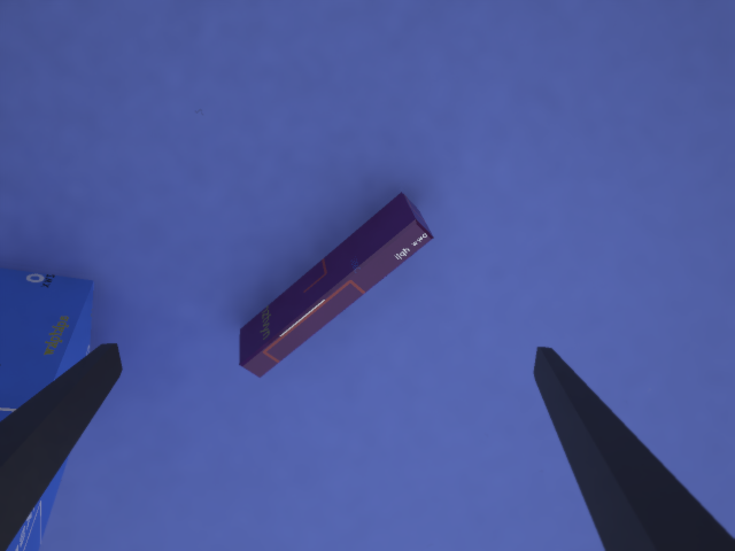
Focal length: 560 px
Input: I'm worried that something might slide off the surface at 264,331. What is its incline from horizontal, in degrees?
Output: 90°.
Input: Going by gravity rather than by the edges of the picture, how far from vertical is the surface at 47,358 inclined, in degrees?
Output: 0°.
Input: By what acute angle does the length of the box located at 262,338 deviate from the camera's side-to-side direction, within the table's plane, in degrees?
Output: 40°.
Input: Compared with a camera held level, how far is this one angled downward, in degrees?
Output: 55°.
